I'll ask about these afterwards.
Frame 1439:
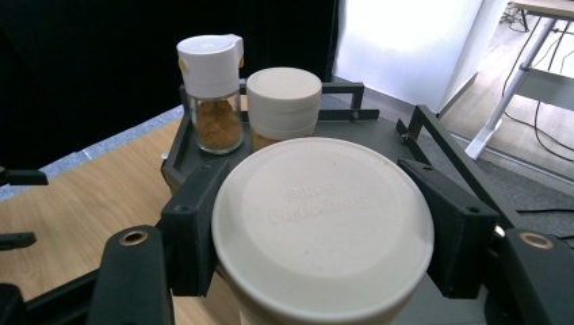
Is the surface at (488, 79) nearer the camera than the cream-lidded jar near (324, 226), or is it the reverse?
cream-lidded jar near (324, 226)
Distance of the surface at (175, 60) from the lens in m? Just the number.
1.28
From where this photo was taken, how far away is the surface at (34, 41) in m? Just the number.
0.91
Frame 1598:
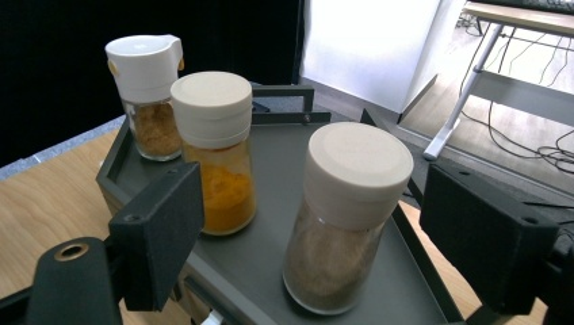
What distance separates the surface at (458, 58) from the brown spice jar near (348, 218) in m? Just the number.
3.34
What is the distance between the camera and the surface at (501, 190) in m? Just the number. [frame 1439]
1.40
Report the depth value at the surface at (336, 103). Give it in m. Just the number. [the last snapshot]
2.07
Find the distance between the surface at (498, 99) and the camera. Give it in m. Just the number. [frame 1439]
2.08
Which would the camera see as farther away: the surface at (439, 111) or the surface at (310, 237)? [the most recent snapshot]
surface at (439, 111)
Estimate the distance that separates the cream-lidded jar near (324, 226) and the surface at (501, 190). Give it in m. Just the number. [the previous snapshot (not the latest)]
1.67
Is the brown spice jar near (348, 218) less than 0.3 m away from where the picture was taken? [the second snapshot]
yes
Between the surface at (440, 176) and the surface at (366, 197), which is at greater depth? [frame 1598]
surface at (366, 197)
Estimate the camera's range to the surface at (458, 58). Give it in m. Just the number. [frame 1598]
2.86
